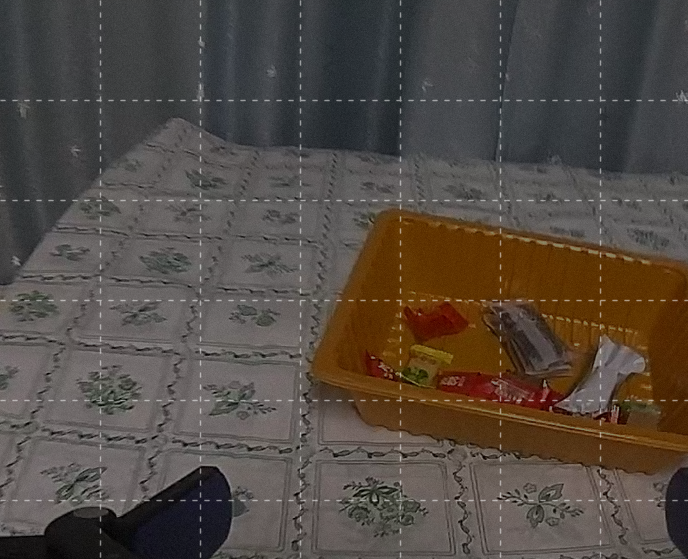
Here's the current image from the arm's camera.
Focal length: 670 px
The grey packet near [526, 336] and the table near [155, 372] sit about 0.284 m from each other.
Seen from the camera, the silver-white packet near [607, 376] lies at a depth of 0.462 m.
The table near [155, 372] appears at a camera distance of 0.488 m.
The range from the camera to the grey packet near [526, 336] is 0.497 m.
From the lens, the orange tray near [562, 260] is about 0.533 m away.
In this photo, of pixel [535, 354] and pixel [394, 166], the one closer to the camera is pixel [535, 354].
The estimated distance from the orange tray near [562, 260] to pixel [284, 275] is 0.243 m.
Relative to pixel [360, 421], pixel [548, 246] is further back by 0.074 m.
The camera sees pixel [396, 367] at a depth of 0.500 m.
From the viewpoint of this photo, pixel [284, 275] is 0.600 m away.
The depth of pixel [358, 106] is 0.891 m.
